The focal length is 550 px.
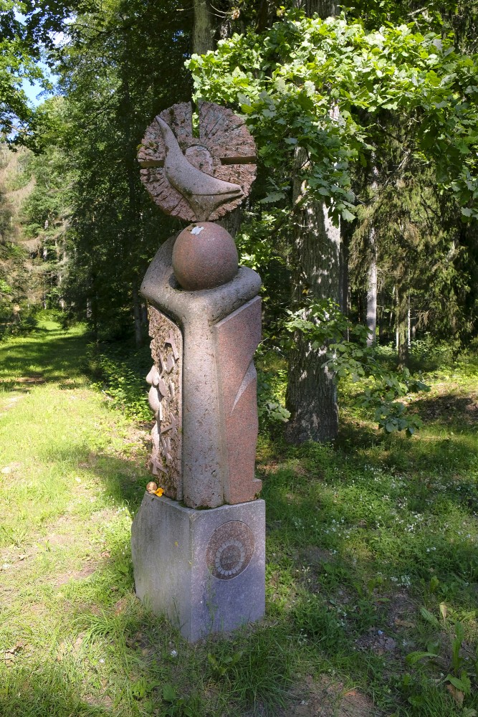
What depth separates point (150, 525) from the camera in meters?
3.79

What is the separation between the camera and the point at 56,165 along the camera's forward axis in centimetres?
2055

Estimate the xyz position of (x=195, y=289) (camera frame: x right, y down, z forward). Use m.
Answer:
(-0.28, -0.45, 3.58)

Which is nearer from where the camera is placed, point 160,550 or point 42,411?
point 160,550

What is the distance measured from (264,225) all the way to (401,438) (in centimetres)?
371

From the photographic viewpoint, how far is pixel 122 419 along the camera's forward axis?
9.73 meters

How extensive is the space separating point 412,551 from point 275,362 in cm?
1005

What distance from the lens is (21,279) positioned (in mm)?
24656

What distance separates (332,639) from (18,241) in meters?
24.7

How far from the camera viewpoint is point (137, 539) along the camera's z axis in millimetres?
3959

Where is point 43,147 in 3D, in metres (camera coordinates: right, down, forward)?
(-5.03, -5.42, 14.24)

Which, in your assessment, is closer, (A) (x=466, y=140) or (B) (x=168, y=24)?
(A) (x=466, y=140)

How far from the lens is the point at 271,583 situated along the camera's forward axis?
4250 mm

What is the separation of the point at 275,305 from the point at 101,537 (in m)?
3.78

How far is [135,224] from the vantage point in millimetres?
13727

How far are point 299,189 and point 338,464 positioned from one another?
3691 millimetres

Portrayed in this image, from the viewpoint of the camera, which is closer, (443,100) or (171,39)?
(443,100)

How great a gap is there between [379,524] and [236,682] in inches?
101

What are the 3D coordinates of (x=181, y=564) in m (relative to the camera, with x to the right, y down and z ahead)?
(-0.36, 1.28, 3.43)

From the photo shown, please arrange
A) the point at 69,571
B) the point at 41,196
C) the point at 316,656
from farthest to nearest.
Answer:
the point at 41,196 > the point at 69,571 > the point at 316,656

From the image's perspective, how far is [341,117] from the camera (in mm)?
5555

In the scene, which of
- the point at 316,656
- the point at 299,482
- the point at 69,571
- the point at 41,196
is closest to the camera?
the point at 316,656

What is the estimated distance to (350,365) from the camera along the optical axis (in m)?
5.00
